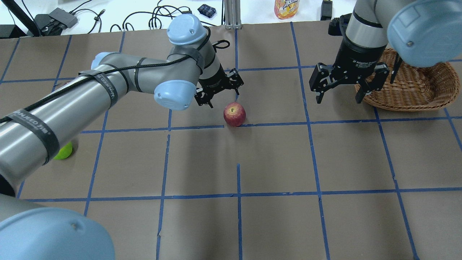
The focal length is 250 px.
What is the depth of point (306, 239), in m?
0.723
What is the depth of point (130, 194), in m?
0.803
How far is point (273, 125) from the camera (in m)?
0.875
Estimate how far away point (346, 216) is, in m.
0.743
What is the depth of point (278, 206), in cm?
76.6
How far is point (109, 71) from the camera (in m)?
0.473
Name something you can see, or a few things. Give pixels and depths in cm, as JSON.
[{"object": "red yellow apple", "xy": [234, 113], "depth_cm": 84.0}, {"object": "grey box device", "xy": [68, 20], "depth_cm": 122.9}, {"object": "orange juice bottle", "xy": [283, 9], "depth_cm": 114.5}, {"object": "aluminium frame post", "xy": [232, 8], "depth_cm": 97.4}, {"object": "dark checkered pouch", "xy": [208, 11], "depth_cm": 121.0}, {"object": "black power adapter", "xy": [326, 6], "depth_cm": 117.1}]
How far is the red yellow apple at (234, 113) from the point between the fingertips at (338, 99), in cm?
34.4
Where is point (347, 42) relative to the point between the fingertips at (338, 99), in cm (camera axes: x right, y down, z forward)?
-3.8, -9.0, -12.9
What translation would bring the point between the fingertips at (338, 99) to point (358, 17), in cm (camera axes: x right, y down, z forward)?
-4.3, -11.2, -18.3
